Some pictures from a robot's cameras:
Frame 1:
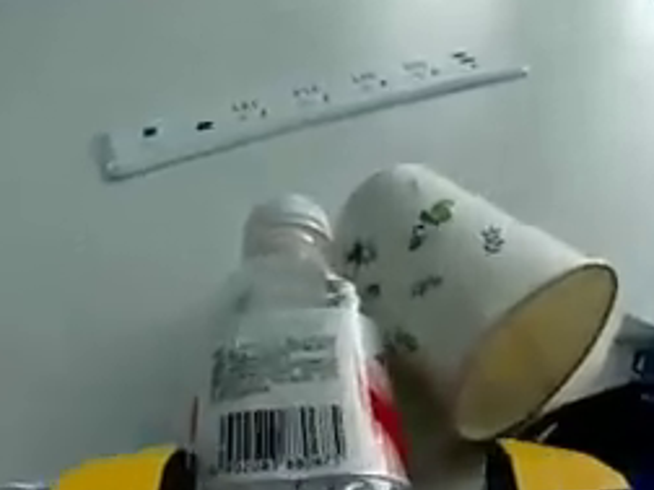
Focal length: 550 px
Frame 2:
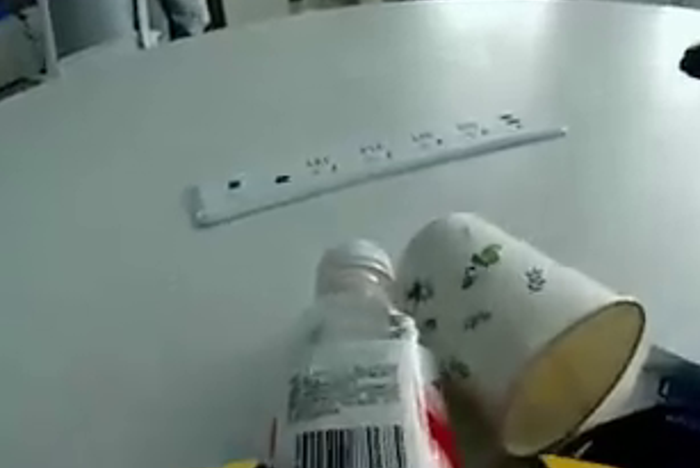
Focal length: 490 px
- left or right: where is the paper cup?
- Right
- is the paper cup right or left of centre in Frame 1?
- Right
